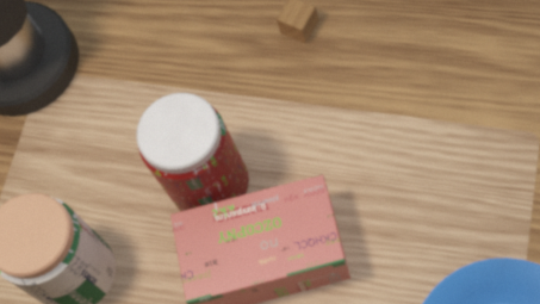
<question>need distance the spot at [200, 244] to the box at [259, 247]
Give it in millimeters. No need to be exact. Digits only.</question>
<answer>58</answer>
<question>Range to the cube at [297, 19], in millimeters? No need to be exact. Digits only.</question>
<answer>1124</answer>
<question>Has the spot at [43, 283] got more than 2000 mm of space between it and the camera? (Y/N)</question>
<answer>N.</answer>
